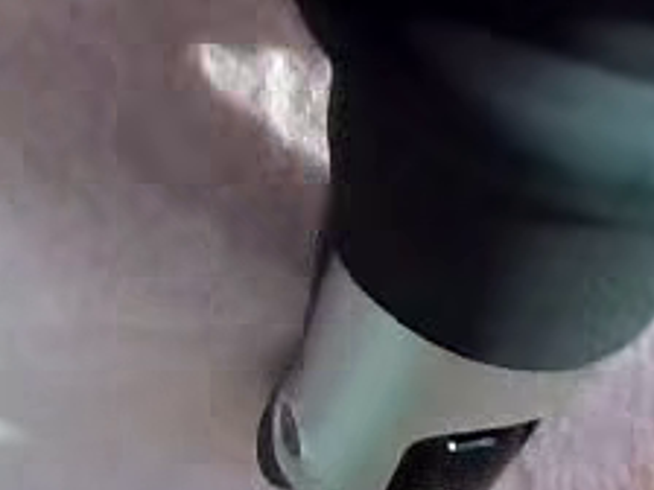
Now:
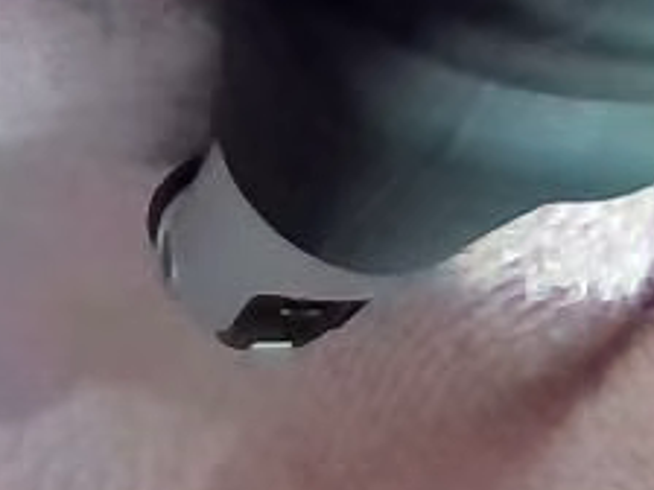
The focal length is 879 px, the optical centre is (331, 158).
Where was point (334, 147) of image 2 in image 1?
on the gripper
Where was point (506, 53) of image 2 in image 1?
on the gripper
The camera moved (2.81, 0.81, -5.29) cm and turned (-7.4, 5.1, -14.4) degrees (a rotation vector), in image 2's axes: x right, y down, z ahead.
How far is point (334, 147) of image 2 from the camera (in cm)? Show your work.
Match in image 1: it moves with the camera, so can't triangulate
Depth by eye ≈ 6.5 cm
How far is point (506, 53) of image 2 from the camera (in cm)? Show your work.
Match in image 1: it moves with the camera, so can't triangulate
Depth by eye ≈ 6.4 cm
